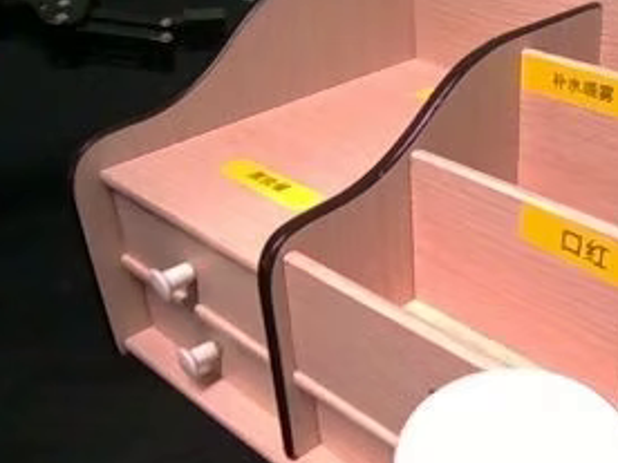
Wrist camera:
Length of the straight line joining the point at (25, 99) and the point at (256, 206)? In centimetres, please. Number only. 38.8
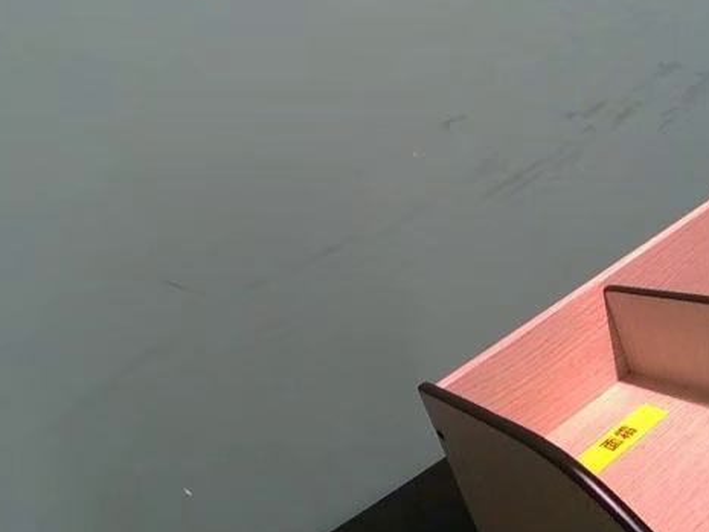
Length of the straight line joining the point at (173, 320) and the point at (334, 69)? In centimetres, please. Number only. 18.7
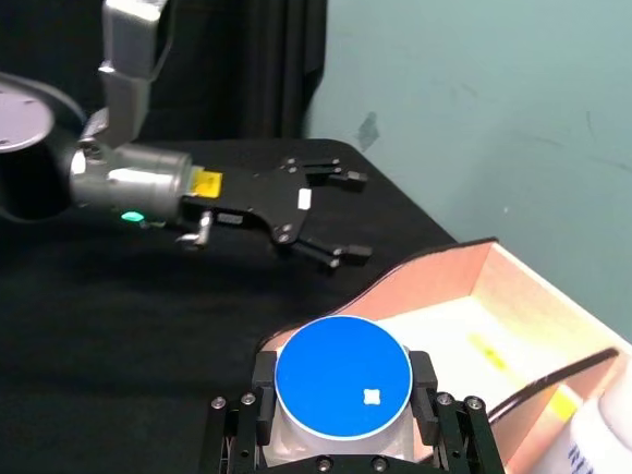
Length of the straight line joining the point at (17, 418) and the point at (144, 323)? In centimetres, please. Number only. 11.5
